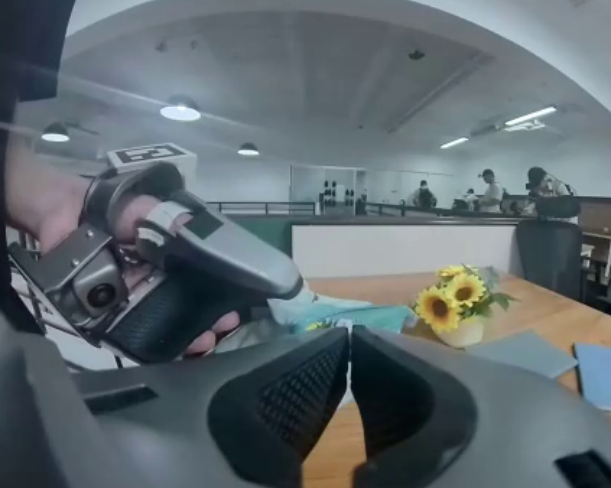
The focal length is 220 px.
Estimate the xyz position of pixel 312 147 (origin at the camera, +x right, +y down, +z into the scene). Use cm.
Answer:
(10.2, -196.2, 422.5)

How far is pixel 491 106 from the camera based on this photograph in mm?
2588

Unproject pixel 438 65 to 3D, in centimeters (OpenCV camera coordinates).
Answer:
(172.8, -245.0, 203.3)

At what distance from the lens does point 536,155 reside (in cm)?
271.9

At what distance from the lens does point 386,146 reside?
414.6cm

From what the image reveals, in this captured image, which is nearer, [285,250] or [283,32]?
[285,250]

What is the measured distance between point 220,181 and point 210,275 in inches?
187.36

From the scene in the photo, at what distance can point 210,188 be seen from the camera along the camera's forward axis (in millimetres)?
4413

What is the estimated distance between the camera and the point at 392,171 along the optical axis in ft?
13.98

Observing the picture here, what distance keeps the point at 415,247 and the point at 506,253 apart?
55.8 centimetres

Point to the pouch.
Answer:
[347, 315]

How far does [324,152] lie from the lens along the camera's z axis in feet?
13.86

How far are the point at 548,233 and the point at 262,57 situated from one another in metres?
3.52

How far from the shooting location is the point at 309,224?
80.1 cm

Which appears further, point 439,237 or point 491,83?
point 491,83

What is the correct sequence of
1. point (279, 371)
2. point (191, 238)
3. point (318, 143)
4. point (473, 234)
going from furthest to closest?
1. point (318, 143)
2. point (473, 234)
3. point (191, 238)
4. point (279, 371)

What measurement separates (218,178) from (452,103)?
4.81 meters

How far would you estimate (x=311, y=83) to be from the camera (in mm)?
2925
